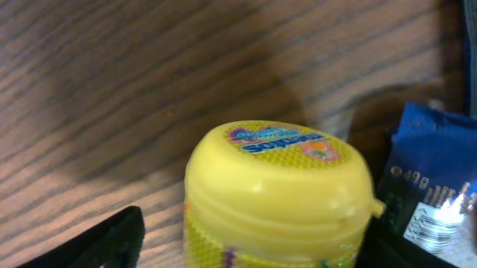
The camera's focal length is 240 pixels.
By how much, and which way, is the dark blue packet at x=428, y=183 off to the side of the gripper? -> Right: 0.064 m.
